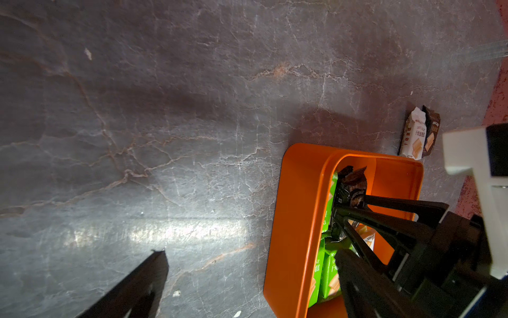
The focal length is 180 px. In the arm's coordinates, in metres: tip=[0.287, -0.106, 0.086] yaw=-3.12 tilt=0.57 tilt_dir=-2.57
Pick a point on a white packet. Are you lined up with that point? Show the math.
White packet: at (415, 130)
Going straight down, the gripper lands at: (211, 203)
Offset right in the image ≈ 0.346 m
Offset up in the image ≈ 0.054 m
Image right, in the arm's axes = (cos(yaw), sin(yaw)) = (cos(-3.12), sin(-3.12)) = (-1.000, -0.022)
Image up, in the arm's axes = (-sin(yaw), cos(yaw)) = (0.022, -1.000)
Move = offset right * image right + offset up * image up = 0.346 * (-1.000, -0.022) + 0.054 * (0.022, -1.000) = (-0.345, -0.062) m
Goal = tip + move = (0.287, -0.106) + (-0.345, -0.062) = (-0.058, -0.168) m
Distance to move = sqrt((-0.345)^2 + (-0.062)^2) = 0.351 m
Lined up (within 0.02 m)? 0.351 >= 0.02, so no
